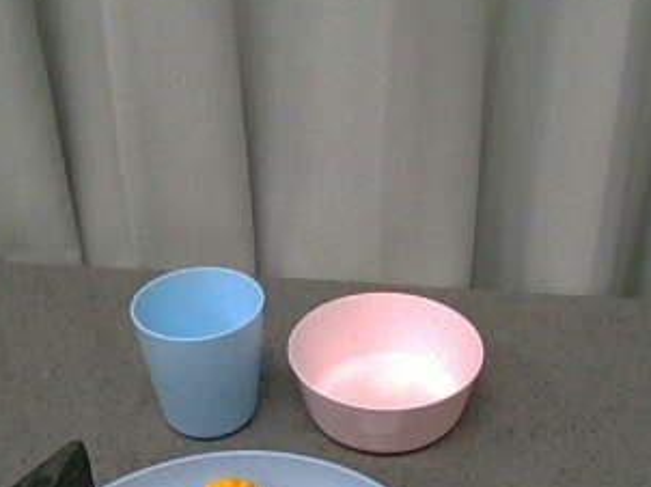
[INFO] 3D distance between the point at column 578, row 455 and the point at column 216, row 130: 33.1 centimeters
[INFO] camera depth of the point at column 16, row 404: 54.8 centimeters
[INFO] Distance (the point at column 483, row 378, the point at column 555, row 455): 8.3 centimeters
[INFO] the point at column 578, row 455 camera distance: 49.4 centimeters
